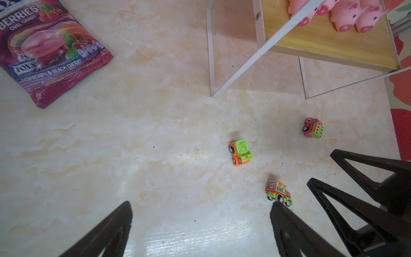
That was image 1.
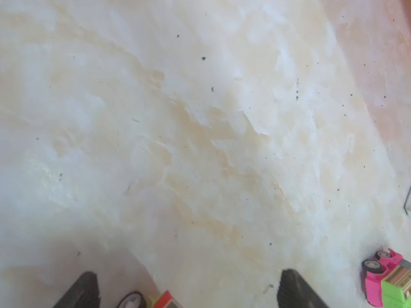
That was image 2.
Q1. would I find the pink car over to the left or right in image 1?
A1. right

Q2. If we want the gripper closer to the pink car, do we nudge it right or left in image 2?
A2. right

